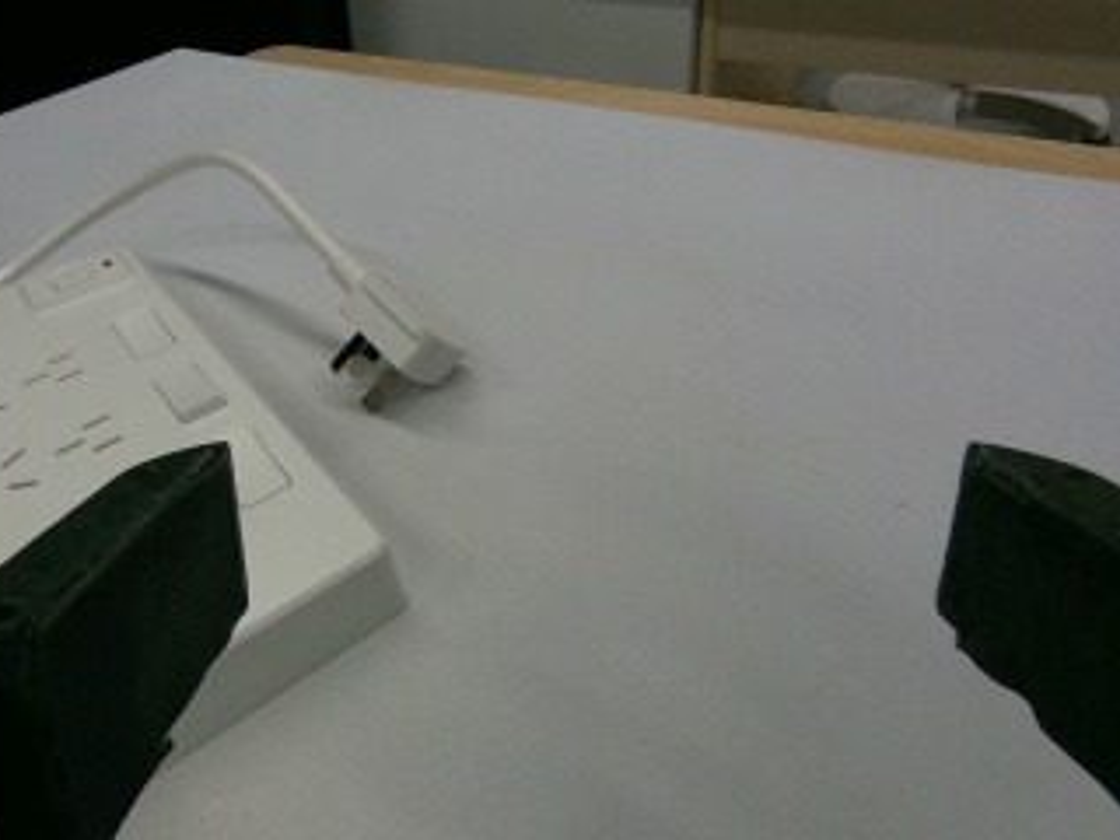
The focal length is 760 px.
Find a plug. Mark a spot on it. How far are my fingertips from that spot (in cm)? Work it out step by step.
Where the fingertips would meet: pixel (580, 463), depth ≈ 11.2 cm
Plug: pixel (400, 355), depth ≈ 23.4 cm
Forward = object depth − fingertip depth = 23.4 − 11.2 = 12.2 cm
Right of the fingertips ≈ -4.5 cm
Down from the fingertips ≈ -2.6 cm
Distance = √(forward² + right² + down²) = √(12.2² + (-4.5)² + (-2.6)²) = 13.3 cm
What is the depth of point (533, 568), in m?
0.201
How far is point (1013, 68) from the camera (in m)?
1.241
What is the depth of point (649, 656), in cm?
17.9
